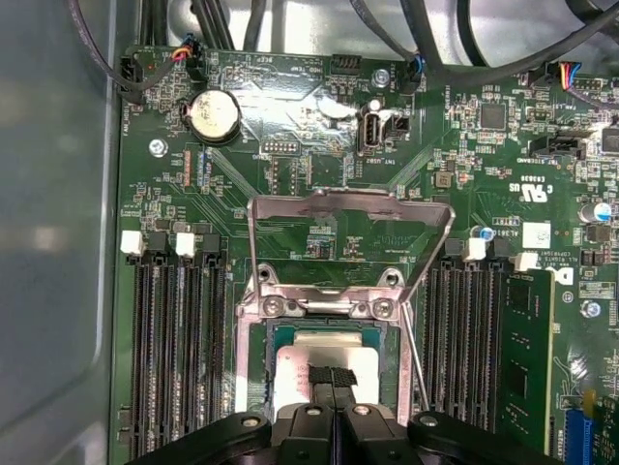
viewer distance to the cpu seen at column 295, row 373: 0.158 m.
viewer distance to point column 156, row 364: 0.161 m.
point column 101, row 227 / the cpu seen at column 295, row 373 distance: 0.099 m.
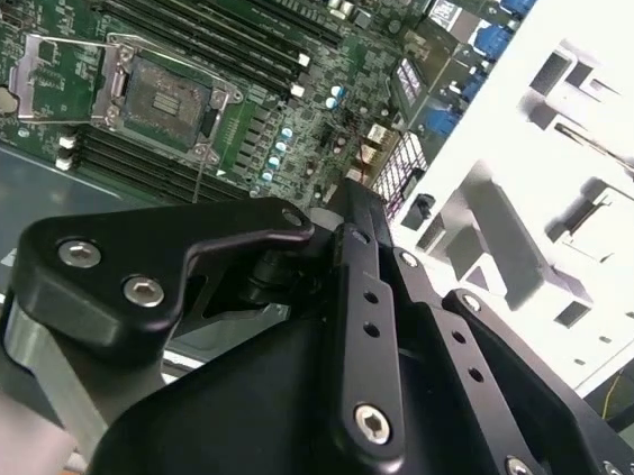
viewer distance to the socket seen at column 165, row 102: 0.337 m.
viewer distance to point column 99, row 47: 0.319 m.
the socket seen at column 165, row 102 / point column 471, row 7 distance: 0.227 m.
